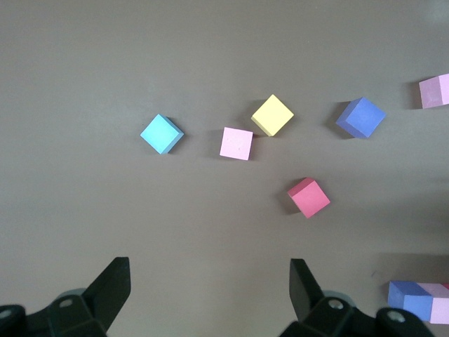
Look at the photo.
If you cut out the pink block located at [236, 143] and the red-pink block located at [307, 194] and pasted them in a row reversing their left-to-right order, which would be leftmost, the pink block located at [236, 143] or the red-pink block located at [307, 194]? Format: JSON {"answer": "the red-pink block"}
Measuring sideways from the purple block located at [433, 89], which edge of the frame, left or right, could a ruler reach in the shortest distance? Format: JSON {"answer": "right"}
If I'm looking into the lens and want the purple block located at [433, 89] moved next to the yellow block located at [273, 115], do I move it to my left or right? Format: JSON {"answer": "right"}
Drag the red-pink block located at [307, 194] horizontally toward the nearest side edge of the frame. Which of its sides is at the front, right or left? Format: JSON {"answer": "right"}
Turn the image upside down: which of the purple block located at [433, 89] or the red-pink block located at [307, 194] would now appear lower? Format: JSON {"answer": "the purple block"}
